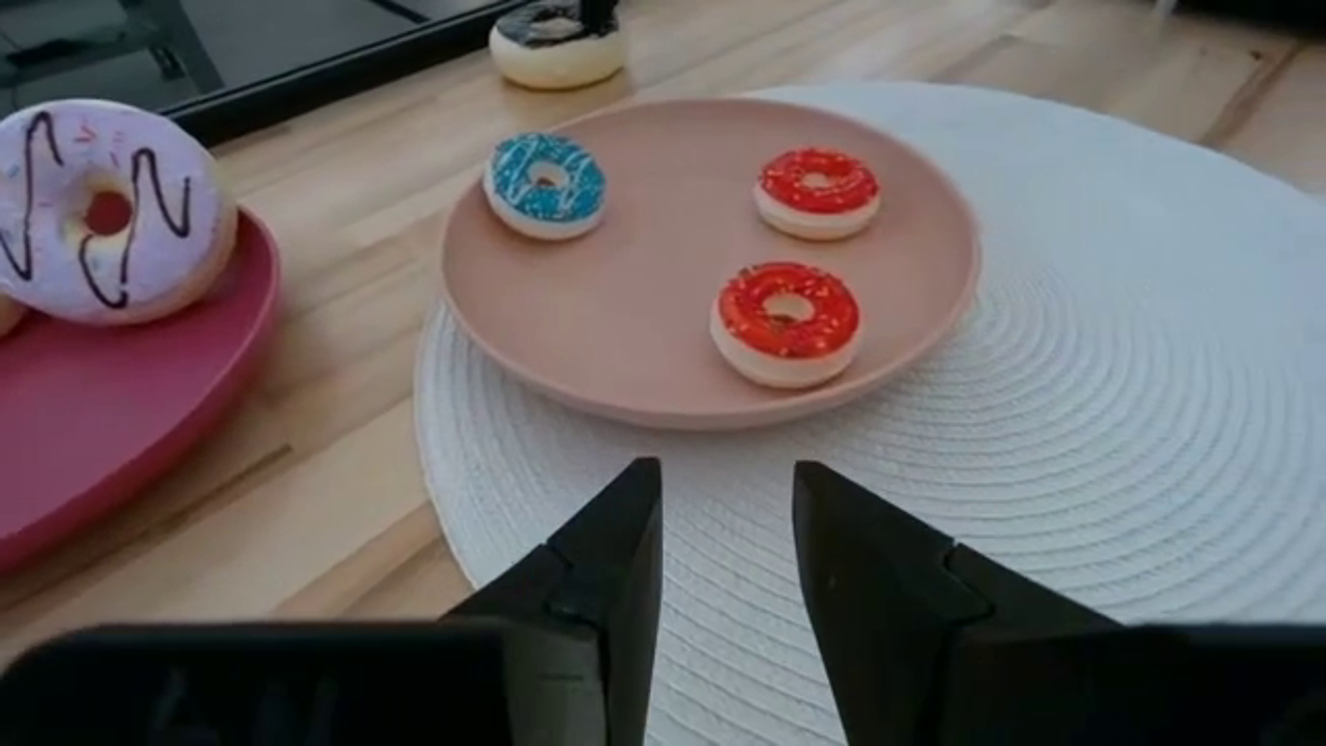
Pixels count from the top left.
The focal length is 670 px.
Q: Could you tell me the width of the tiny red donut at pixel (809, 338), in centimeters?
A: 4.6 centimeters
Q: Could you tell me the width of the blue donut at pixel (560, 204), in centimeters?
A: 4.7 centimeters
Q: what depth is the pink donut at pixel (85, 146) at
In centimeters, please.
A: 23.8 centimeters
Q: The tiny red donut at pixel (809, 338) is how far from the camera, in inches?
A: 8.3 inches
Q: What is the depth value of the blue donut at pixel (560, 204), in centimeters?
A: 26.5 centimeters
